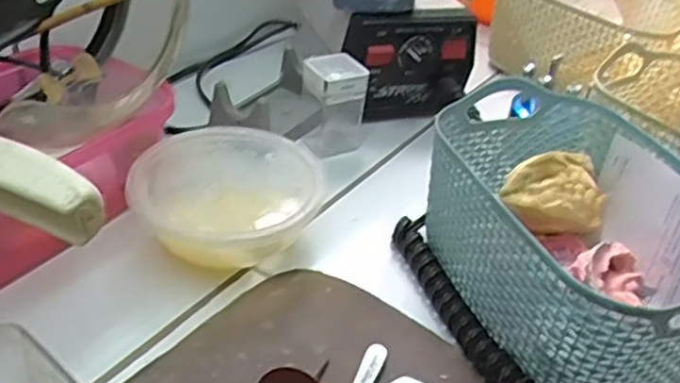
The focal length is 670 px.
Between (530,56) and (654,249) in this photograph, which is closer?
(654,249)

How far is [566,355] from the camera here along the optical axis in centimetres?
28.6

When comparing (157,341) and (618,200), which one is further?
(618,200)

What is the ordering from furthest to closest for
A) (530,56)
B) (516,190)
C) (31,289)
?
(530,56)
(516,190)
(31,289)

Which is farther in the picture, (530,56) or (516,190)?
(530,56)

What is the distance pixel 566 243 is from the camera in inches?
15.07

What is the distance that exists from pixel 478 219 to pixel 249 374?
0.432 ft

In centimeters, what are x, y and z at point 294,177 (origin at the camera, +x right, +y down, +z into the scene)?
(-2.6, -0.7, 37.6)

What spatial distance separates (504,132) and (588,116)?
0.162ft

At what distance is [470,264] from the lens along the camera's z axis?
1.118 feet

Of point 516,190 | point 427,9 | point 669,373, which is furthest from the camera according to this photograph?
point 427,9

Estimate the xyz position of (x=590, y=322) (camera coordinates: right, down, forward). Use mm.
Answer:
(101, 53, 270)

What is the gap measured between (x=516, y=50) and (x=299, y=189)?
31.0 cm

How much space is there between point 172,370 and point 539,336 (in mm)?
166

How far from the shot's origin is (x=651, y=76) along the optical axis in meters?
0.480

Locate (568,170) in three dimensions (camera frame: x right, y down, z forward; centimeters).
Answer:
(12.7, -1.2, 37.4)

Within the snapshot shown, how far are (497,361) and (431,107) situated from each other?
0.261 m

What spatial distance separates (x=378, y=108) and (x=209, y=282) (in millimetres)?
218

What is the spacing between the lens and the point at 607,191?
399mm

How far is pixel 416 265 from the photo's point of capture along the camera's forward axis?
379 mm

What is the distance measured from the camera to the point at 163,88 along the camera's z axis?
393 mm

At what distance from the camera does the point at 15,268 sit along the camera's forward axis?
33.4 cm

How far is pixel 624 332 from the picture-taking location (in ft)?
0.874
